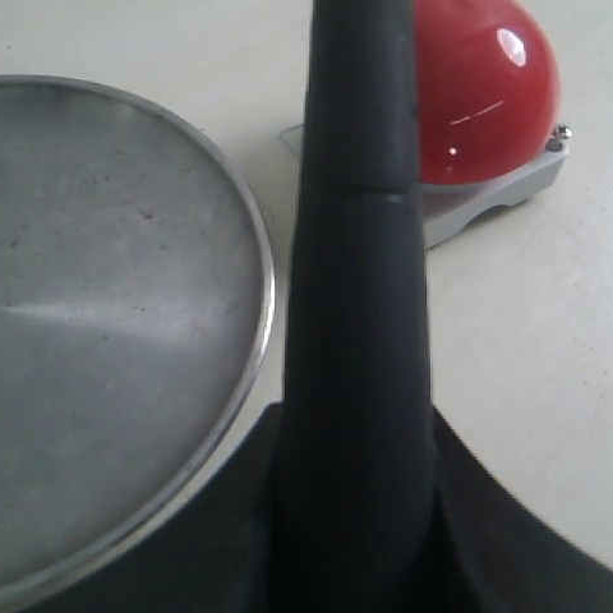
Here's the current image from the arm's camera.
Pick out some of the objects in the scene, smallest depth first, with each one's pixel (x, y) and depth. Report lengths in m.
- red ball: [488, 78]; 0.218 m
- gray plastic stand: [447, 211]; 0.242 m

